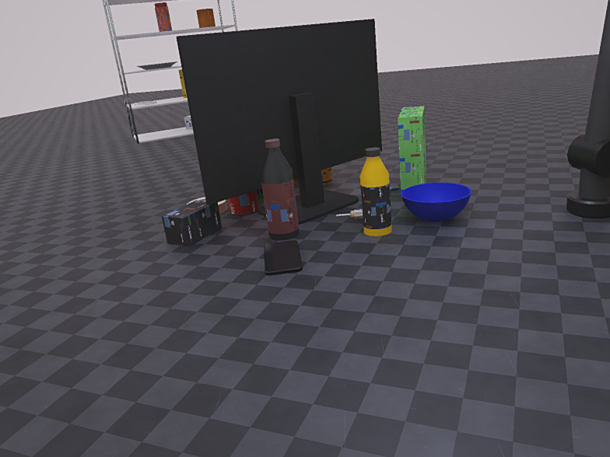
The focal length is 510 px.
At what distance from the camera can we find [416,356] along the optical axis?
658 millimetres

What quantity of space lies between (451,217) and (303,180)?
0.362 metres

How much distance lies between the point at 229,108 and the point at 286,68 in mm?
177

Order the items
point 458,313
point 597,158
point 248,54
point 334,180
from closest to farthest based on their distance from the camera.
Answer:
point 458,313, point 597,158, point 248,54, point 334,180

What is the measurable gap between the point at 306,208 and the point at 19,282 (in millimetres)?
640

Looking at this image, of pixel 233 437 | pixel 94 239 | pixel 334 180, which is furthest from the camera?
pixel 334 180

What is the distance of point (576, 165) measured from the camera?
1.046 m

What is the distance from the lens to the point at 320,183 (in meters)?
1.269

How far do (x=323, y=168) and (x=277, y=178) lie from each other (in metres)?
0.274

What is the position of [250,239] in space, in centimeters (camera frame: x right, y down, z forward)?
(-11.9, 2.5, 112.3)

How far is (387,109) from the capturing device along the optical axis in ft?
9.218

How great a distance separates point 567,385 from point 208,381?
1.397 ft

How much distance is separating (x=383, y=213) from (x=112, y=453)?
67.6cm

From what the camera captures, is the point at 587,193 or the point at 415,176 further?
the point at 415,176

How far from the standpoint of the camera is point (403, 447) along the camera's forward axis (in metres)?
0.517

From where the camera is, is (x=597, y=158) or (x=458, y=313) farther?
(x=597, y=158)

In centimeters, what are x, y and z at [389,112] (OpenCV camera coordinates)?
(44.4, -61.2, 269.1)

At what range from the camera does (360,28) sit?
50.62 inches

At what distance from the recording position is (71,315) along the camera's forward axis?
0.873 metres

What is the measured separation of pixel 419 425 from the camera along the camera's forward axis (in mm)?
542

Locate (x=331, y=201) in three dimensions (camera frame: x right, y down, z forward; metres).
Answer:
(0.066, -0.068, 1.289)

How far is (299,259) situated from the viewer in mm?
973
